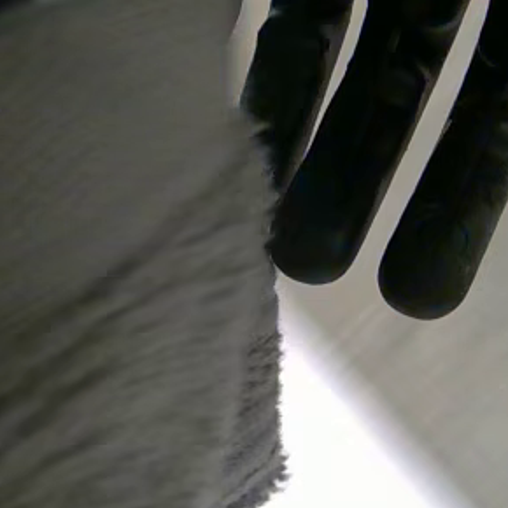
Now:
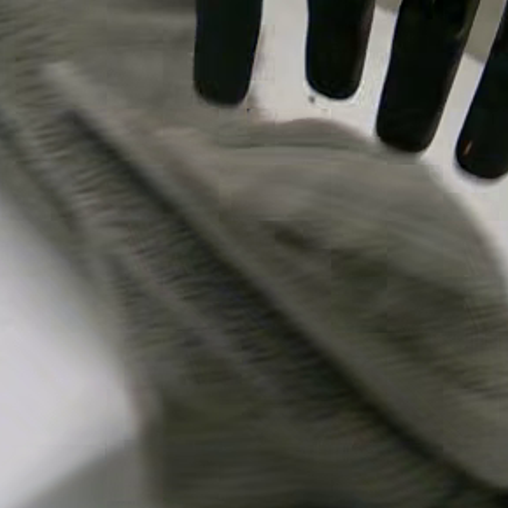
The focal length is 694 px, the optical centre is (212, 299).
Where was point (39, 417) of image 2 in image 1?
out of view
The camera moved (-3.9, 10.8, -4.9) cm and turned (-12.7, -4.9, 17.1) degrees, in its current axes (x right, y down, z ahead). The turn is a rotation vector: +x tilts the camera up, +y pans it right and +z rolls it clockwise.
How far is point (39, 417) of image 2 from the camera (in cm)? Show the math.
Match in image 1: out of view, so can't triangulate
Depth by eye ≈ 33.7 cm
